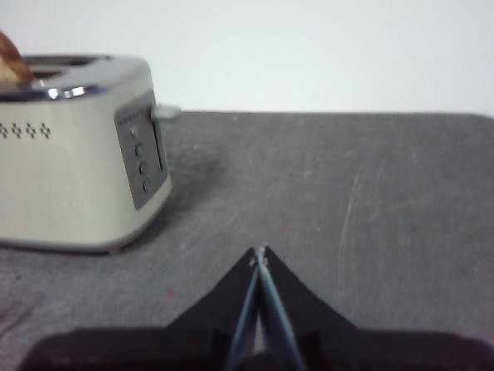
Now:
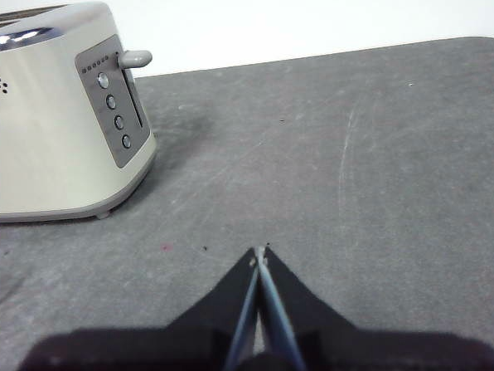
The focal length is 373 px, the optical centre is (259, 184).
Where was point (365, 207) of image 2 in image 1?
[362, 277]
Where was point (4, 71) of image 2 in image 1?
[49, 118]
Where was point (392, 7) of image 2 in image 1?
[403, 78]
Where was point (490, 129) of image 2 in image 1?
[484, 212]
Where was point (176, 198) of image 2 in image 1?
[184, 243]
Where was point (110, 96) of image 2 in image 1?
[139, 145]
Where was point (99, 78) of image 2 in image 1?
[132, 129]
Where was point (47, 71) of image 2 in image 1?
[88, 121]
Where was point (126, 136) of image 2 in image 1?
[147, 181]
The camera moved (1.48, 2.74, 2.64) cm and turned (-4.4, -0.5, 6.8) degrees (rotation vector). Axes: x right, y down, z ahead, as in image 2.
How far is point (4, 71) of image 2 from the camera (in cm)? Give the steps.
Same point in image 1: (49, 118)
Lens distortion: small
Without the rotation = (49, 118) rotated by (4.4, 0.5, -6.8) degrees = (42, 114)
Disparity in y = 114 - 71 = 43 px
Pixels from centre = 114 - 184 = -70 px
Depth = (focal length × move down - pixels from centre × move ahead) / disparity = (373 × 2.74 - (-70) × 2.64) / 43 = (1022.02 - (-184.8)) / 43 = 1206.82 / 43 = 28.1 cm
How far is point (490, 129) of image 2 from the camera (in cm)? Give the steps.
Same point in image 1: (484, 212)
Lens distortion: small
Without the rotation = (484, 212) rotated by (4.4, 0.5, -6.8) degrees = (488, 156)
Disparity in y = 156 - 129 = 27 px
Pixels from centre = 156 - 184 = -28 px
Depth = (focal length × move down - pixels from centre × move ahead) / disparity = (373 × 2.74 - (-28) × 2.64) / 27 = (1022.02 - (-73.92)) / 27 = 1095.94 / 27 = 40.6 cm
